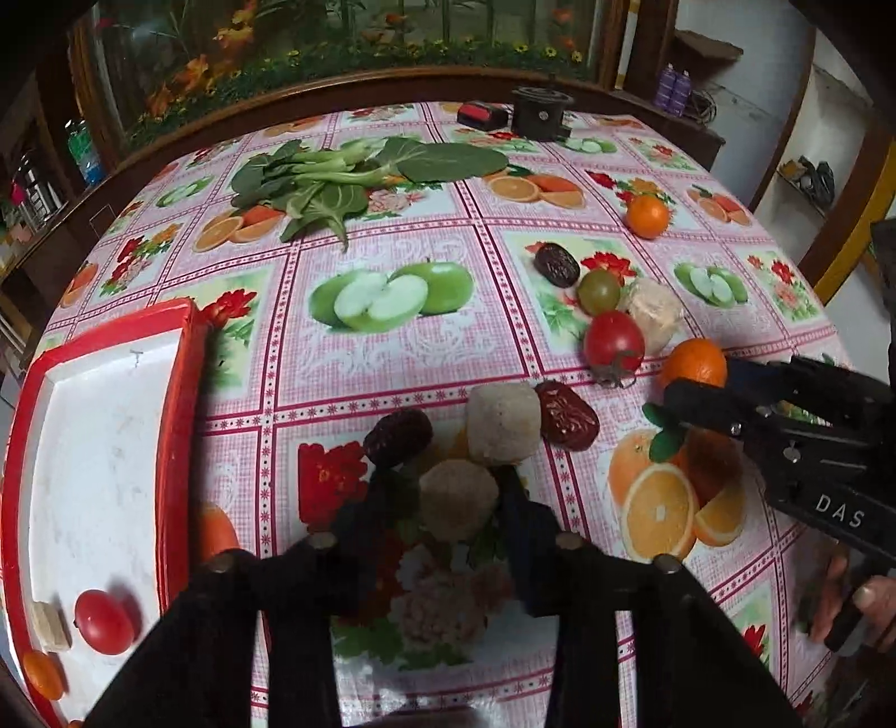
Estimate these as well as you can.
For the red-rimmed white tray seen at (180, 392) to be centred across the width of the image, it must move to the right.
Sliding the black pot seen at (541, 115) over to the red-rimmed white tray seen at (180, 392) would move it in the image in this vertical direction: down.
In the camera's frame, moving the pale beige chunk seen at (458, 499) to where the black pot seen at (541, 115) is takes 103mm right, 332mm up and 179mm forward.
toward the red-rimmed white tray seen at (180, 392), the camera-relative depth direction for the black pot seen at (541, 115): closer
